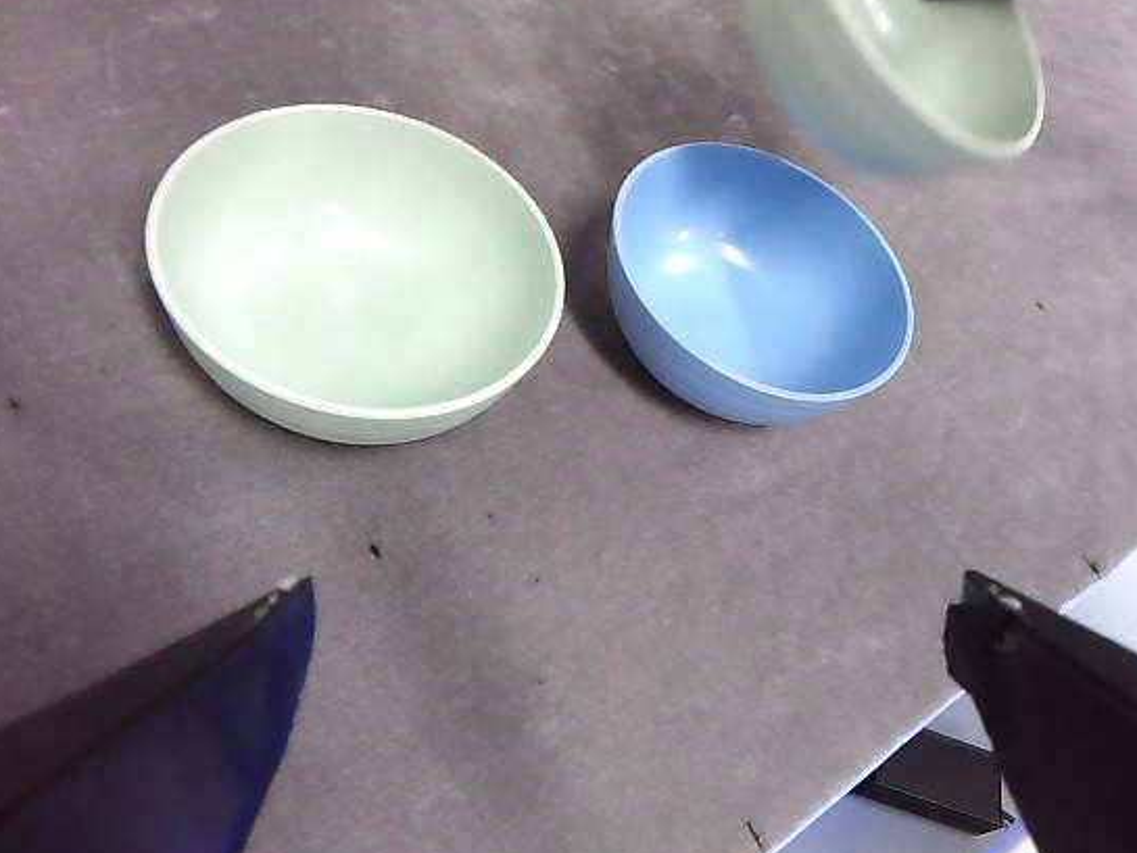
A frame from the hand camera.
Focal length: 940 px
Someone wants to drag the blue bowl @ (762,282) to the green bowl @ (355,267). Do they drag it right or left in the picture?
Options: right | left
left

Do you think the green bowl @ (355,267) is too wide for the gripper fingers if they open to 6.5 cm?
Options: No | Yes
Yes

